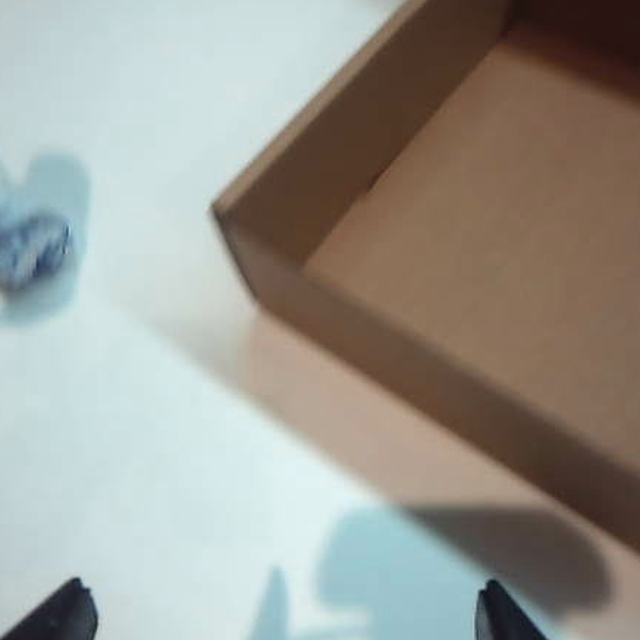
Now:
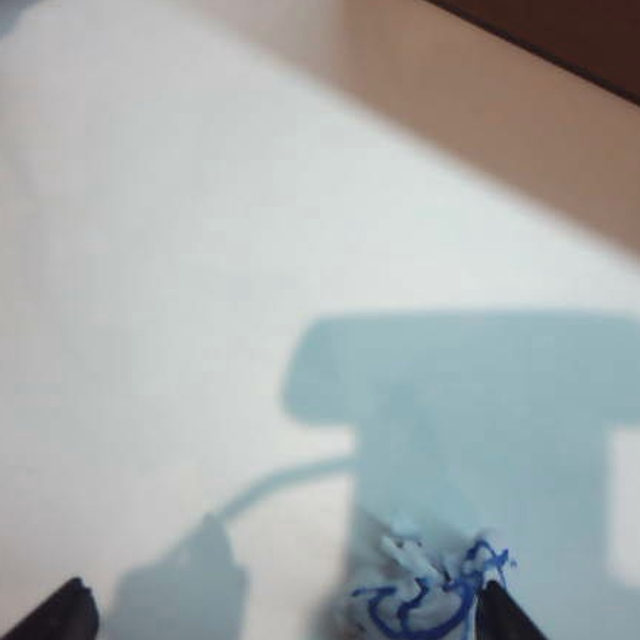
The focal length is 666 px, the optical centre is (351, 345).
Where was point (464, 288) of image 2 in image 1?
[315, 543]
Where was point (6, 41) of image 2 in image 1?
[24, 337]
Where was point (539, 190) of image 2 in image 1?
[371, 476]
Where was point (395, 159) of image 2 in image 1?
[279, 445]
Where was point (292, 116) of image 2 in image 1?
[213, 409]
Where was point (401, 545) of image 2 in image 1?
out of view
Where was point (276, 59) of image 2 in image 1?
[208, 369]
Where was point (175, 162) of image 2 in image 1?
[128, 433]
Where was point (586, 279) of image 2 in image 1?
[397, 543]
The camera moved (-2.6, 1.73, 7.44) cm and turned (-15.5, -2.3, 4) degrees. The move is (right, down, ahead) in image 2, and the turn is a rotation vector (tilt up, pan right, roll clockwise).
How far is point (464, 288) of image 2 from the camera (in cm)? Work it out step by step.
Match in image 1: (315, 543)
Lens distortion: small
With the camera's turn undone = (315, 543) rotated by (15.5, 2.3, -4) degrees = (350, 358)
Parallax in x = 350 - 464 = -114 px
Pixels from centre = 350 - 351 = -1 px
Depth = (focal length * move right - pixels from centre * move ahead) / parallax = (666 * (-2.6) - (-1) * 7.44) / (-114) = (-1731.6 - (-7.44)) / (-114) = -1724.16 / (-114) = 15.1 cm
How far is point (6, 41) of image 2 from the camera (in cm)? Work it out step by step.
Match in image 1: (24, 337)
Lens distortion: small
With the camera's turn undone = (24, 337) rotated by (15.5, 2.3, -4) degrees = (40, 177)
Parallax in y = 177 - 41 = 136 px
Pixels from centre = 177 - 345 = -168 px
Depth = (focal length * move down - pixels from centre * move ahead) / parallax = (666 * 1.73 - (-168) * 7.44) / 136 = (1152.18 - (-1249.92)) / 136 = 2402.1 / 136 = 17.7 cm
